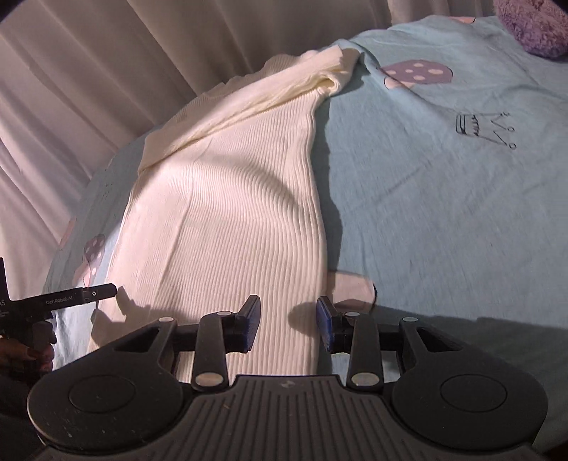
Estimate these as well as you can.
which of pixel [281, 198] and pixel [266, 145] does the camera see from farther away
Answer:
pixel [266, 145]
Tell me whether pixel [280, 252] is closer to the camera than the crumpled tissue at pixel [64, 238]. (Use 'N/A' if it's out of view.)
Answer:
N/A
How far away from the viewer does the bedsheet at pixel [443, 212] sit (inches)? (Use 'N/A' if it's out of view.)
Answer:
about 6.8 inches
